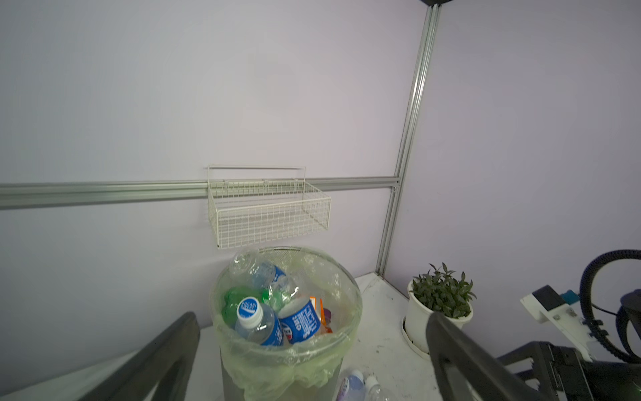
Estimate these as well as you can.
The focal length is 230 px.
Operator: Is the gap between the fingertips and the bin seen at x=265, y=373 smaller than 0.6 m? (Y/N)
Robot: Y
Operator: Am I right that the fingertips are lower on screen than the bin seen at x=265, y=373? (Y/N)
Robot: N
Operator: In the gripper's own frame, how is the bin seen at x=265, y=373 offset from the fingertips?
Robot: left 0.059 m; down 0.224 m; forward 0.099 m
